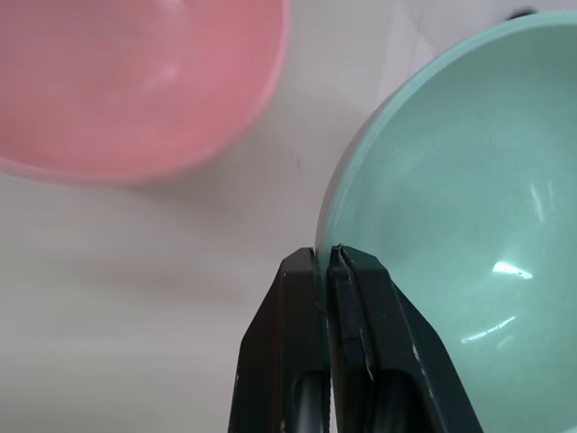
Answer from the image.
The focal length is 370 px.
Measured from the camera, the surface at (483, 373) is 137mm away.
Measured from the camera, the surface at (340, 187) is 86mm away.
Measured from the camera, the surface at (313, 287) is 72mm away.
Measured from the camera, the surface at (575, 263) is 136mm away.
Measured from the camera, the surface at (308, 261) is 82mm away.
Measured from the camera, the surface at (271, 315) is 70mm away.
